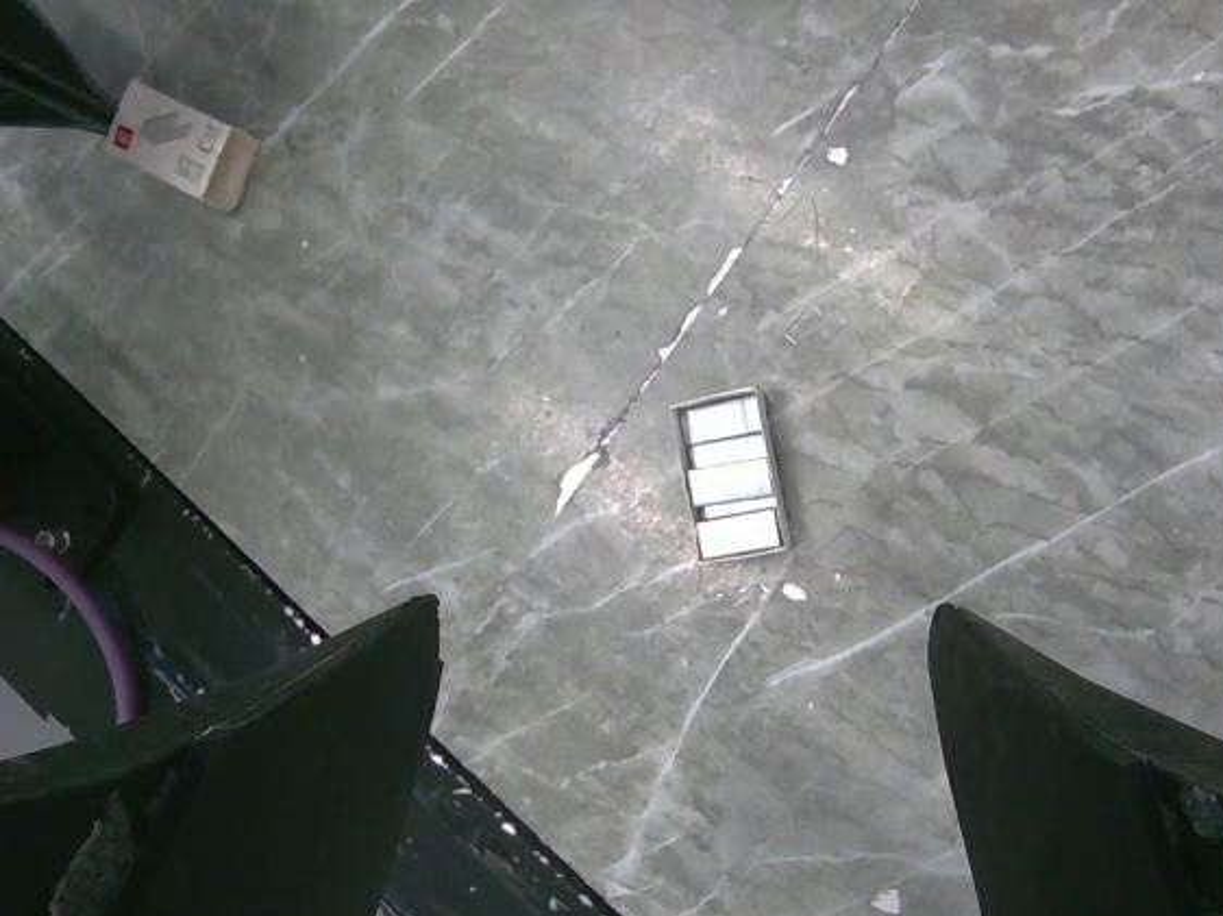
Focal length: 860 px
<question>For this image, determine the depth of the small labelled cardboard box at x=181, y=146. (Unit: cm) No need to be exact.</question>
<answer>Roughly 33cm.</answer>
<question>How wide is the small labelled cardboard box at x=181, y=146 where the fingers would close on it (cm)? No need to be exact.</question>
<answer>It measures about 3cm.</answer>
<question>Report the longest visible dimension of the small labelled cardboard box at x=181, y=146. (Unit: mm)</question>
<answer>Best guess, 58mm.</answer>
